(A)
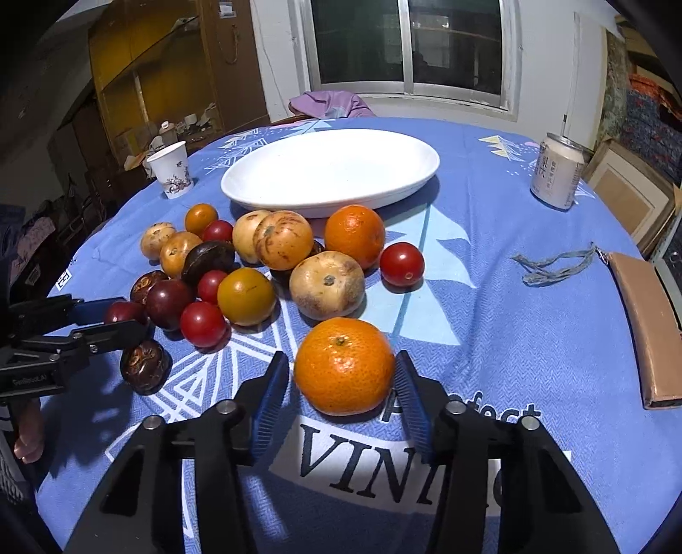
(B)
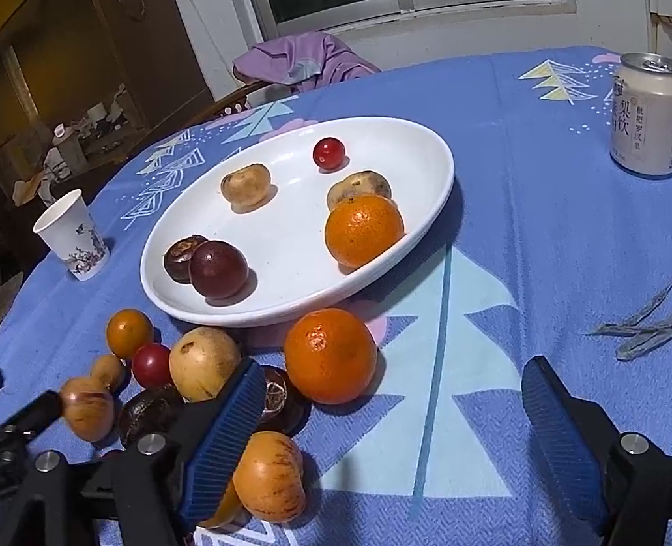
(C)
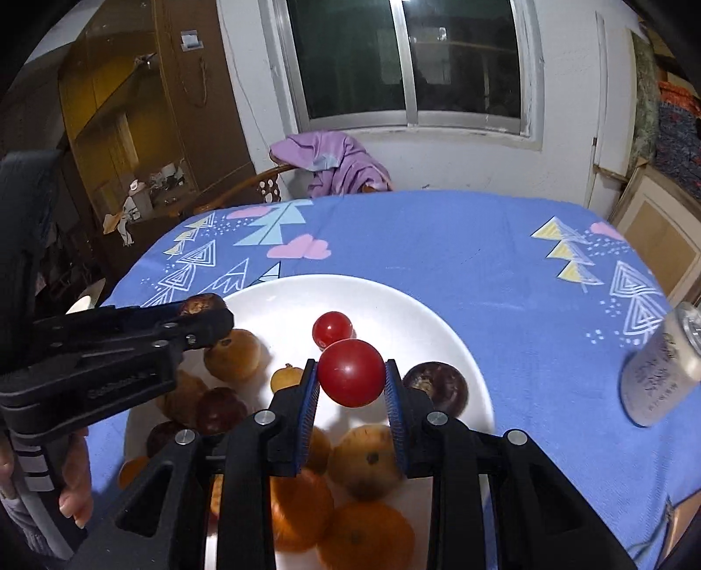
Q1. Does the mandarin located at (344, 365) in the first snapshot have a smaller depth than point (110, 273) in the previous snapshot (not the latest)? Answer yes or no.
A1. Yes.

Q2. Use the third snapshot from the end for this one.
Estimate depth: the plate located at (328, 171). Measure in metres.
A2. ~0.313 m.

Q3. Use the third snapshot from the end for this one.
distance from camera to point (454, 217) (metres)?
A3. ~0.232 m.

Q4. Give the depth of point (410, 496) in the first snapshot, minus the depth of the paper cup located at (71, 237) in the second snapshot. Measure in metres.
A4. -0.277 m.

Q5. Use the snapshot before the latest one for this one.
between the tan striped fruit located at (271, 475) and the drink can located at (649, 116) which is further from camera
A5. The drink can.

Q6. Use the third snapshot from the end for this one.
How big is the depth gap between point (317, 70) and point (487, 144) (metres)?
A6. ~0.728 m.

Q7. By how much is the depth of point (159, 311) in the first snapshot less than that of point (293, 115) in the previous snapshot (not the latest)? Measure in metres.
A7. 0.385 m.

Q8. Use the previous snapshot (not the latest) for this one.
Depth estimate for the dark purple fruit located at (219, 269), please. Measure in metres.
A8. ~0.251 m.

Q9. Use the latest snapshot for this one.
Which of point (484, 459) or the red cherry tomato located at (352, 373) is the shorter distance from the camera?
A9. Point (484, 459).

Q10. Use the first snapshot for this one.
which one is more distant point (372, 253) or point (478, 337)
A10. Point (372, 253).

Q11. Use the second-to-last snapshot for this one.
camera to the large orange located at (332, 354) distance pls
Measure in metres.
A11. ~0.177 m.

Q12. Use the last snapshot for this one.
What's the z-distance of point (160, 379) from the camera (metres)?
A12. ~0.079 m.

